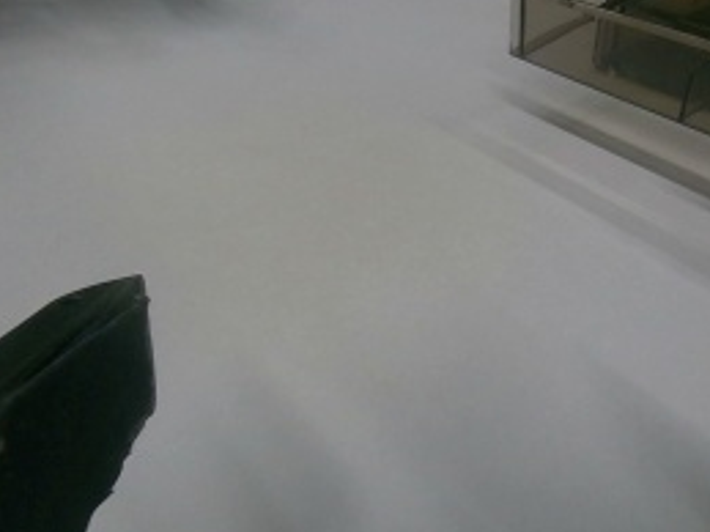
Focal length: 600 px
Depth comparison between the box at <681, 67> and point <160, 83>: which is farther?
Point <160, 83>
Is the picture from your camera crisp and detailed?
No, it is rather soft and grainy, with little fine detail.
Need depth of point <58, 423> from the camera.
Approx. 2.7 inches
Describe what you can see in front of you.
A mostly bare, pale surface fills the view, with soft shadows across it. A see-through, smoky-tinted box with dividers is partly visible at the top right. A dark, angular piece, probably part of the gripper, reaches in from the lower left.
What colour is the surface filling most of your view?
Pale grey or white
Is it point <313, 47> or point <121, 228> that's farther from the camera?
Point <313, 47>
Need depth of point <113, 26> from the camera.
Approx. 15.9 inches
